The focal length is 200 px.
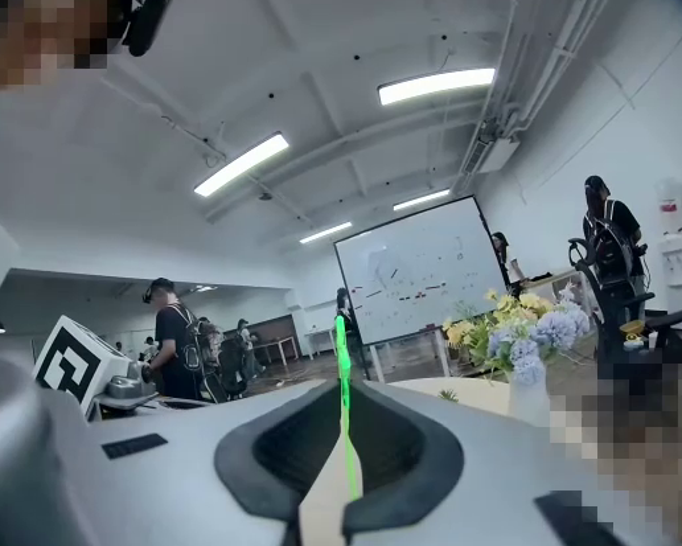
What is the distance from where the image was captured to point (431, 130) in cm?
246.6

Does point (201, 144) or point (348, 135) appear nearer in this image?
point (201, 144)

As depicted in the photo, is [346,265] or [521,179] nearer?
[346,265]

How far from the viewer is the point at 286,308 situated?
4.820m

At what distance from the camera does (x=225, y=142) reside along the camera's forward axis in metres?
2.162

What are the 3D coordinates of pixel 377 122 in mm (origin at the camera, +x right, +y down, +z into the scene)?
(505, -2190, 2492)

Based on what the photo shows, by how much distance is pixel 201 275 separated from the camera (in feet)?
9.826

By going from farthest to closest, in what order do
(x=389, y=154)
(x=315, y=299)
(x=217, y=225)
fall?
(x=315, y=299)
(x=217, y=225)
(x=389, y=154)

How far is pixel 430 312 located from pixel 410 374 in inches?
63.65

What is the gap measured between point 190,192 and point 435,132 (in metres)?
4.025

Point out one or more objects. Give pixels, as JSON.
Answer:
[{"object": "thin green stick", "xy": [344, 397]}]

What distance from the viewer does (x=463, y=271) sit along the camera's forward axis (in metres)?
1.288

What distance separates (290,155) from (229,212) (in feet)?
4.793

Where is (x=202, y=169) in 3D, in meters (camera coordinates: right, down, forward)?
(-1.949, -1.463, 2.353)

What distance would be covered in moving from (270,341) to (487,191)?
6.421 meters

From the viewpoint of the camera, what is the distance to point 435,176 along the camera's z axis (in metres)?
3.810

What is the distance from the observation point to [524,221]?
9.269 ft

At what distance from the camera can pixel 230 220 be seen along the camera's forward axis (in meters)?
3.580
